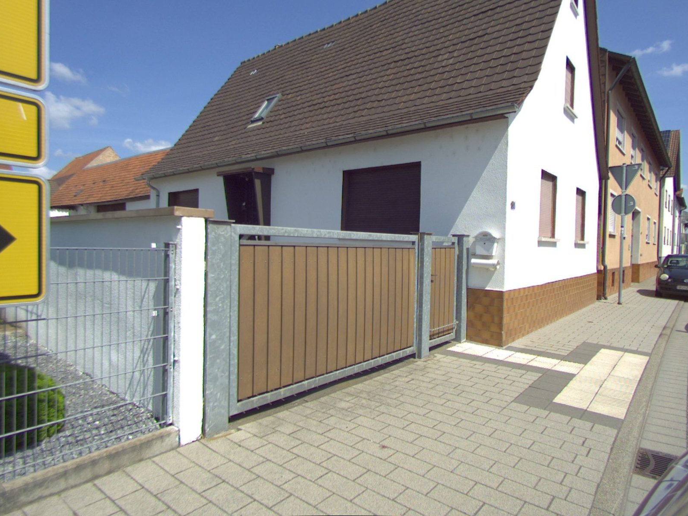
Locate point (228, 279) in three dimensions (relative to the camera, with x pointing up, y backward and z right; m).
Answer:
(-0.16, -3.32, -0.90)

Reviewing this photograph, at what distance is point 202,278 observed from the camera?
320 centimetres

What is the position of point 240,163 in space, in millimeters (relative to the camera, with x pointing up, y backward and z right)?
(2266, -10630, -2584)

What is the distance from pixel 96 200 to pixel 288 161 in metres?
17.5

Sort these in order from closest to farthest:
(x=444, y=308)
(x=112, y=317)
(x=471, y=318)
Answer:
(x=112, y=317) < (x=444, y=308) < (x=471, y=318)

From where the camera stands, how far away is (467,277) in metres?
6.74

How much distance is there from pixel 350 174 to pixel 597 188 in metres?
7.25

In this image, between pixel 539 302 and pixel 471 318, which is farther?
pixel 539 302

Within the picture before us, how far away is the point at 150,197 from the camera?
13.7 meters

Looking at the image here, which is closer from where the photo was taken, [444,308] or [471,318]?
[444,308]

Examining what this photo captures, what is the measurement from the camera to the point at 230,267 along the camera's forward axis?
11.0ft

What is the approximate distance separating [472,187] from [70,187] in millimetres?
29301

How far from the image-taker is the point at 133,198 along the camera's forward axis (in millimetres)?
19976

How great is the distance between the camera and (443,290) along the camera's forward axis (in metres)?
6.21

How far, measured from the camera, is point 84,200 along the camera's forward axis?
23.6 m

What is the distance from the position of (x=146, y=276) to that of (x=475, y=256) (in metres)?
5.03

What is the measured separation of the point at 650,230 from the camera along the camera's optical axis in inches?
922

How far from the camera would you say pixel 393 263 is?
5220mm

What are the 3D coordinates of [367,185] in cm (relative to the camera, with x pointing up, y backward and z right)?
(135, -828, 44)

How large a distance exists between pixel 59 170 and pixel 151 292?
189 feet

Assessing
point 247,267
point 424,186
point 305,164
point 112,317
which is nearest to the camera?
point 247,267

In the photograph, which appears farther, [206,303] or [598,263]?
[598,263]

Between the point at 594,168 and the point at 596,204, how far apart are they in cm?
99
